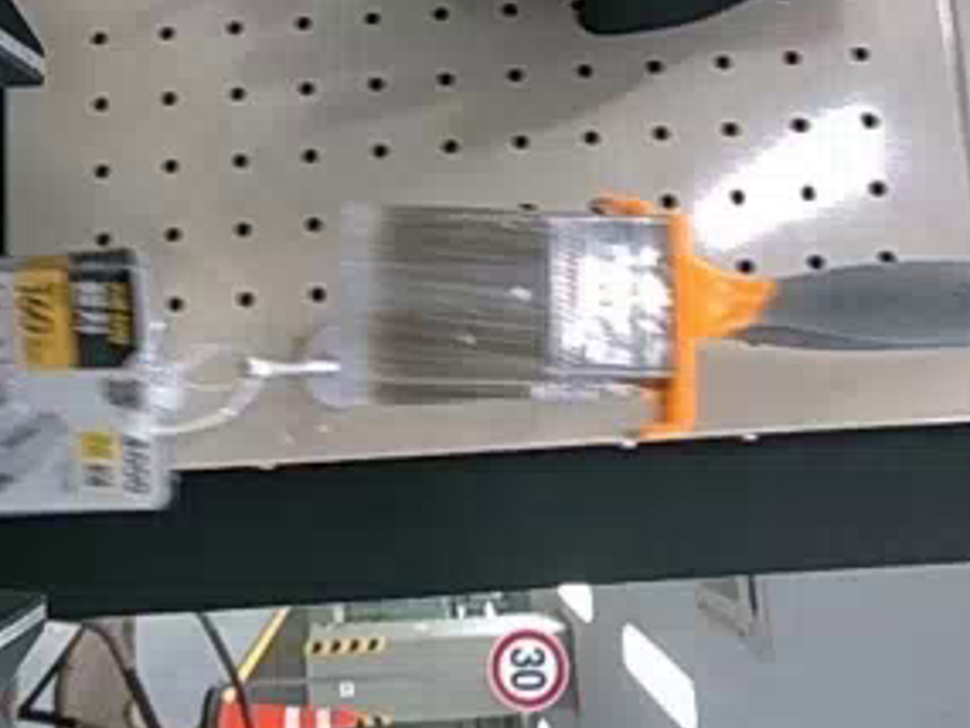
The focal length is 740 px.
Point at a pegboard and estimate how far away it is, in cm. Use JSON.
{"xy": [253, 103], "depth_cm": 31.0}
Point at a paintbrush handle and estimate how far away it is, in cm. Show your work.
Pixel: (910, 304)
Edge pixels: (917, 263), (917, 348)
Span in pixels = 348 - 263 = 85 px
Physical span ≈ 2.4 cm
Depth = focal length × physical span / span in pixels = 740 × 2.4 / 85 = 20.9 cm
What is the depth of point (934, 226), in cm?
30.1
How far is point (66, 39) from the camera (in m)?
0.314
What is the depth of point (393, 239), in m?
0.208
